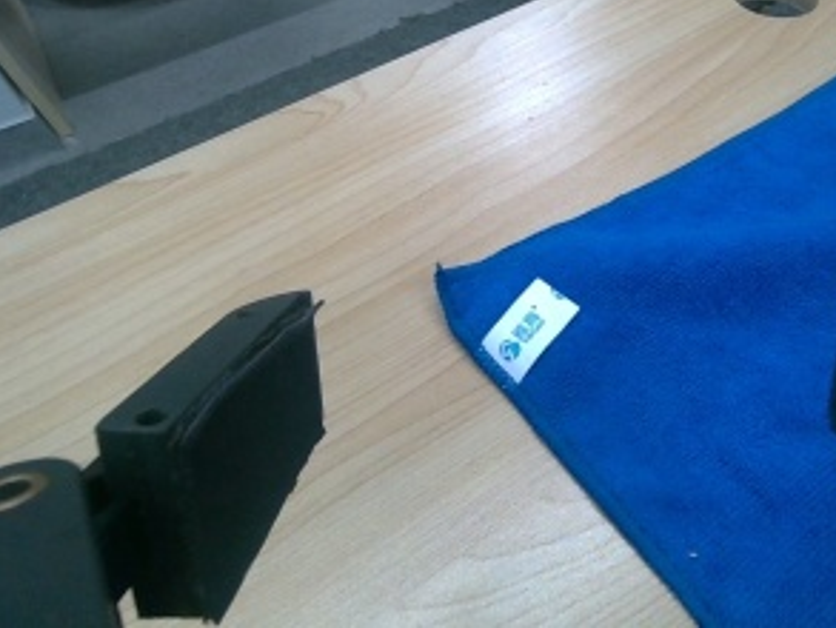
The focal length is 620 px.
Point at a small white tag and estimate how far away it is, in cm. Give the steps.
Position in the image: (540, 315)
Endpoints: (499, 363), (557, 293)
Apparent size = √((557 − 499)² + (363 − 293)²) = 91 px
Physical size ≈ 3.4 cm
Depth = focal length × physical size ÷ apparent size = 620 × 3.4 ÷ 91 = 23.2 cm
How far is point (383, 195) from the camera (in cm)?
28.0
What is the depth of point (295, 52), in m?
1.360
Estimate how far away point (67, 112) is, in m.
1.271
